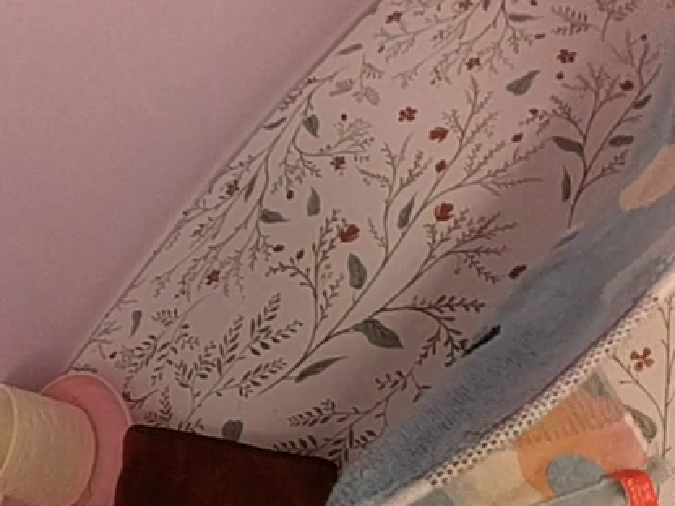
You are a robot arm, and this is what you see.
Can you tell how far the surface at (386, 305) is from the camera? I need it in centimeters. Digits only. 37.0
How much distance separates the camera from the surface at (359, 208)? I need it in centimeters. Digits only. 42.3
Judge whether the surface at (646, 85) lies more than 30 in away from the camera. no
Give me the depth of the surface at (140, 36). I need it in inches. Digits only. 17.0
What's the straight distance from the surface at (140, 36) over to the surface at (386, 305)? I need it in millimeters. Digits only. 308
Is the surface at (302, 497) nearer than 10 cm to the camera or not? no
